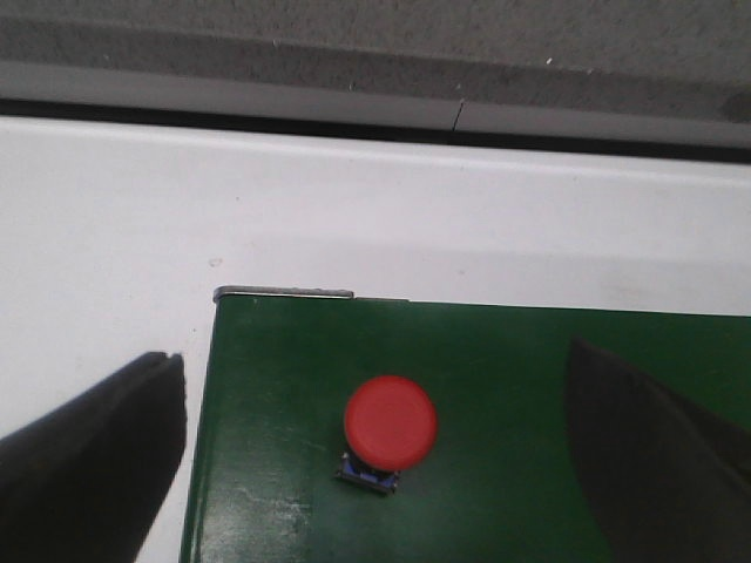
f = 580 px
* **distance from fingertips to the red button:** 135 millimeters
